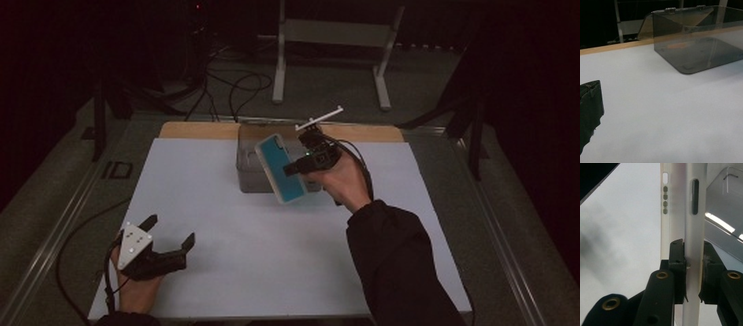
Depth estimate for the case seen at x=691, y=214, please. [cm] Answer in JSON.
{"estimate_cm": 7.1}

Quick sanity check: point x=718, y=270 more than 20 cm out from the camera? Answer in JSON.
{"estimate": false}

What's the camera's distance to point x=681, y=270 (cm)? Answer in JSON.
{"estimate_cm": 7.7}

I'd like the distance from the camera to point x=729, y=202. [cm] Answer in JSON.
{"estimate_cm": 28.0}

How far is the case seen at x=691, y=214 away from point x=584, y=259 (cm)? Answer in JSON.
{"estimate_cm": 36.7}

